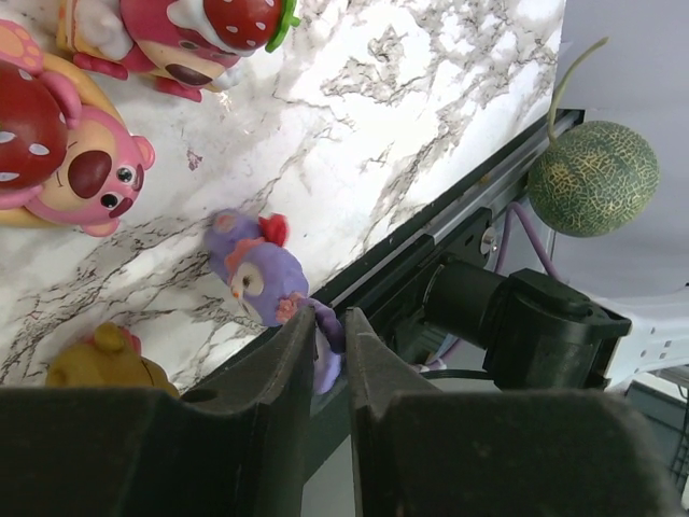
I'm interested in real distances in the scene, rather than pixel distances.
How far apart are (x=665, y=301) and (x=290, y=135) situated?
1.166 feet

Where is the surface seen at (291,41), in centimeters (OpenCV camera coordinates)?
(-2.6, -10.3, 19.5)

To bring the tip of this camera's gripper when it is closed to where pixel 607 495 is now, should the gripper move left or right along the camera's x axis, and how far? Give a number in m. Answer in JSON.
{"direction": "right", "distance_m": 0.024}

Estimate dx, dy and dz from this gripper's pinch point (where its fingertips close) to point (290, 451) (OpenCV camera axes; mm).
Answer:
(-6, 22, -57)

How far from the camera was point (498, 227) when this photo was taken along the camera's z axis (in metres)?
0.472

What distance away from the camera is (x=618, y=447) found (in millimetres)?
31

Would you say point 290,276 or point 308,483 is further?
point 308,483

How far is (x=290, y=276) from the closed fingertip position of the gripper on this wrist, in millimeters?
27

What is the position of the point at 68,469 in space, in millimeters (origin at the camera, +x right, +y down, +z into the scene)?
(-20, 15, 30)

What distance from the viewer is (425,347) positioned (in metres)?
0.413

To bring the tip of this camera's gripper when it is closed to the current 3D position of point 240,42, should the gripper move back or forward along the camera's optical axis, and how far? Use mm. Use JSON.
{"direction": "back", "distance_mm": 39}

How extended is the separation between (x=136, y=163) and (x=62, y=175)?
2.2 centimetres

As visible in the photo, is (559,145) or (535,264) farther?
(535,264)

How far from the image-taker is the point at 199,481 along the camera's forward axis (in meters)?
0.048

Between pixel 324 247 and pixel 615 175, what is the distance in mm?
303

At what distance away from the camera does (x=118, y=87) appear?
0.149 meters

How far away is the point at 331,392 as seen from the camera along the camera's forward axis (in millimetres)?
314

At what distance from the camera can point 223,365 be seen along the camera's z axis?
0.231 meters

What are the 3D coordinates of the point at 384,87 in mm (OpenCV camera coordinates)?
(23, -106, 254)

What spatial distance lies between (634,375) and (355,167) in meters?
0.267

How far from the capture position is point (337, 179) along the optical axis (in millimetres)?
249

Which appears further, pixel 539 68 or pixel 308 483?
pixel 539 68

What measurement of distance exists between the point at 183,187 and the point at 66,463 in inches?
6.47

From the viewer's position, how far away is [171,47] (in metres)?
0.117

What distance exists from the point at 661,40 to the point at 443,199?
11.22 inches

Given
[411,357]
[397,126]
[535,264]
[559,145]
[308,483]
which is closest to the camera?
[397,126]

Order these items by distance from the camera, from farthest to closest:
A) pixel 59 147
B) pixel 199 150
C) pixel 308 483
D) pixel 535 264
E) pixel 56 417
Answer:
pixel 535 264
pixel 308 483
pixel 199 150
pixel 59 147
pixel 56 417
